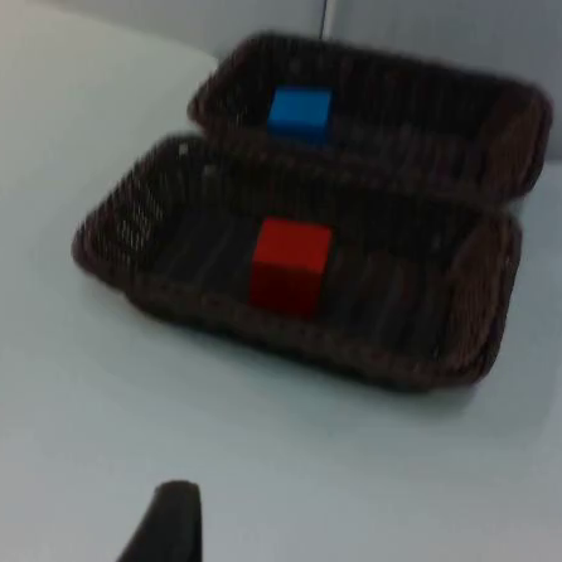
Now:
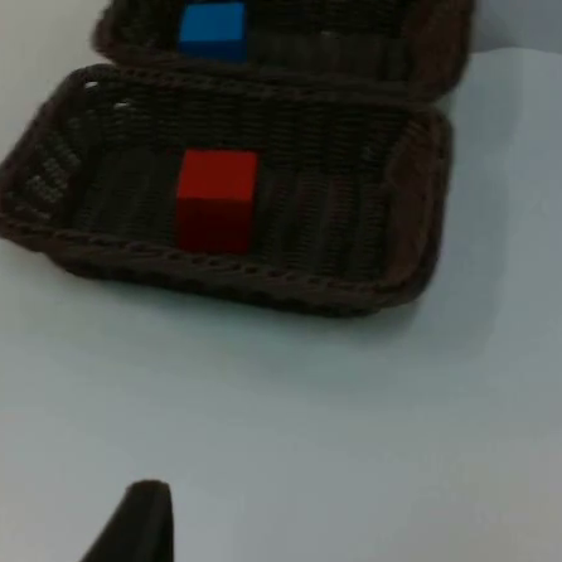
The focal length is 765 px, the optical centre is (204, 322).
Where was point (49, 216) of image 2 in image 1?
[132, 260]
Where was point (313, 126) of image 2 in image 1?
[387, 211]
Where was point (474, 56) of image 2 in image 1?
[545, 166]
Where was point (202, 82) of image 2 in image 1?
[287, 159]
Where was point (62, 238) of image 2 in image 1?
[144, 283]
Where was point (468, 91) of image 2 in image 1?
[537, 198]
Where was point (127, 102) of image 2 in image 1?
[214, 169]
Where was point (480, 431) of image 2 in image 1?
[523, 521]
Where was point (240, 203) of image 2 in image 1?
[312, 272]
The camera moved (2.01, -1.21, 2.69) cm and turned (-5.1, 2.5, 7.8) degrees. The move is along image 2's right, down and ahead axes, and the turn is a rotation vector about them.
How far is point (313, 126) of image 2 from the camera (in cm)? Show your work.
In image 1: (387, 211)
Lens distortion: small
With the camera's turn undone = (387, 211) rotated by (5.1, -2.5, -7.8) degrees = (334, 120)
Disparity in x = 334 − 313 = 21 px
Pixels from centre = 334 − 204 = 130 px
Depth = (focal length × move right − pixels from centre × move ahead) / disparity = (765 × 2.01 − 130 × 2.69) / 21 = (1537.65 − 349.7) / 21 = 1187.95 / 21 = 56.6 cm
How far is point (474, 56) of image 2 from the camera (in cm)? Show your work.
In image 1: (545, 166)
Lens distortion: small
With the camera's turn undone = (545, 166) rotated by (5.1, -2.5, -7.8) degrees = (485, 54)
Disparity in x = 485 − 474 = 11 px
Pixels from centre = 485 − 204 = 281 px
Depth = (focal length × move right − pixels from centre × move ahead) / disparity = (765 × 2.01 − 281 × 2.69) / 11 = (1537.65 − 755.89) / 11 = 781.76 / 11 = 71.1 cm
